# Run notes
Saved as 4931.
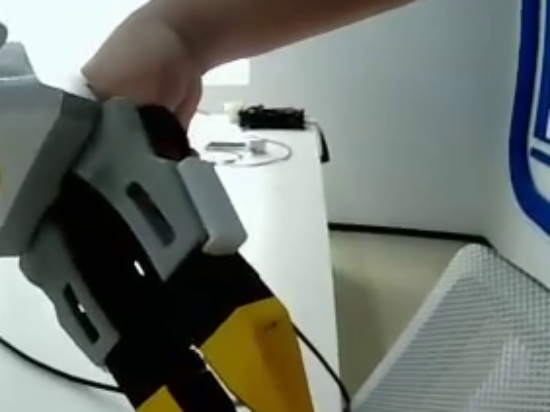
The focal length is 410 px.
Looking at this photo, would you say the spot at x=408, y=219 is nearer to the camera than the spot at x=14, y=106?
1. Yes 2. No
2. No
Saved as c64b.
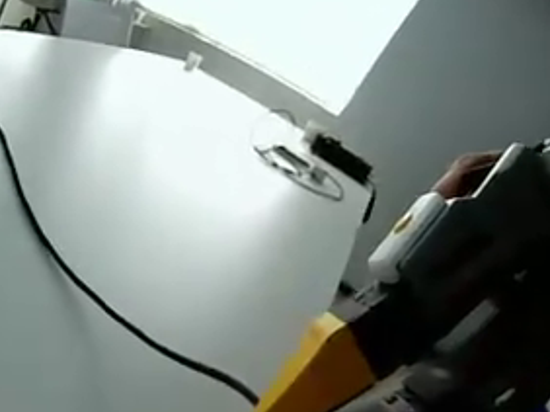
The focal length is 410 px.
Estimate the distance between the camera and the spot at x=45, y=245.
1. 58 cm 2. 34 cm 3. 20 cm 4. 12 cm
2. 34 cm
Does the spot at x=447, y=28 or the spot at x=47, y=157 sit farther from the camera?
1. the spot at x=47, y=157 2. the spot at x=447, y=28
2. the spot at x=447, y=28
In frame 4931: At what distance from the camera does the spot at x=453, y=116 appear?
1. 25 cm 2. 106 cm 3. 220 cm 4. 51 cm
3. 220 cm
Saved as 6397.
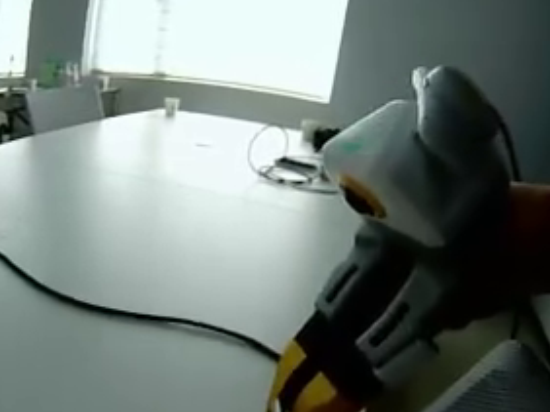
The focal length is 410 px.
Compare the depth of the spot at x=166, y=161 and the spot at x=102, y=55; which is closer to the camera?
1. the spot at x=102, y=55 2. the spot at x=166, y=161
2. the spot at x=166, y=161
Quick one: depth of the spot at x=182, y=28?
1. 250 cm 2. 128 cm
1. 250 cm
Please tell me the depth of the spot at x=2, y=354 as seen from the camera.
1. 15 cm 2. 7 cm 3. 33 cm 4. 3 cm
3. 33 cm
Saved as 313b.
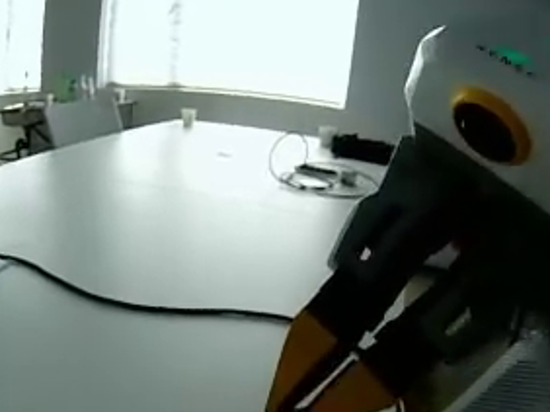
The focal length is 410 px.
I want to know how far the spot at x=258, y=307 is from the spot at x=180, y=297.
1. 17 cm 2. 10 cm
2. 10 cm
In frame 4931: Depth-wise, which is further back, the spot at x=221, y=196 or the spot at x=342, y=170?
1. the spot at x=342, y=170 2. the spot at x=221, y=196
1. the spot at x=342, y=170
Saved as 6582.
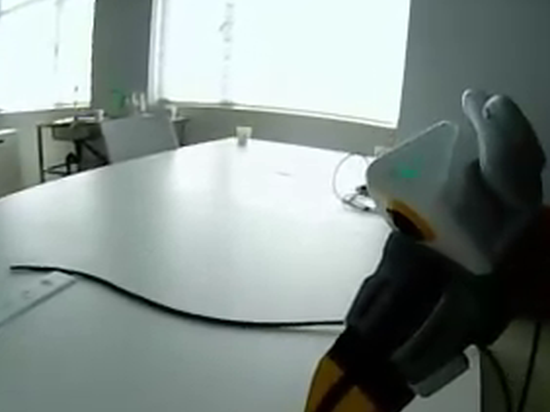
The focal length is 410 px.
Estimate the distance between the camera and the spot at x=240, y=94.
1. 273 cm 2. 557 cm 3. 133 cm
1. 273 cm
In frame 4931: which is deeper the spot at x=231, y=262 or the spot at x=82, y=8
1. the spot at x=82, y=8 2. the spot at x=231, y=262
1. the spot at x=82, y=8
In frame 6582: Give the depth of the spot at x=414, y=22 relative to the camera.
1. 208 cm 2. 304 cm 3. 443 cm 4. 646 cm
1. 208 cm
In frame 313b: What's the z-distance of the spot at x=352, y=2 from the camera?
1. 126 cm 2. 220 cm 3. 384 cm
2. 220 cm
